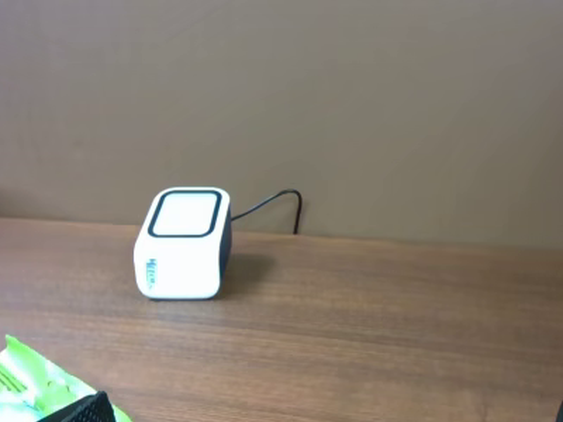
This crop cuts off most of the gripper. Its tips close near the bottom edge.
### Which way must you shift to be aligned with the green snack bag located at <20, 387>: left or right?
left

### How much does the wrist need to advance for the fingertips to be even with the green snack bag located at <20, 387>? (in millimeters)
189

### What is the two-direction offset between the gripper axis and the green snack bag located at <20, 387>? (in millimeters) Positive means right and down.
(-233, 159)

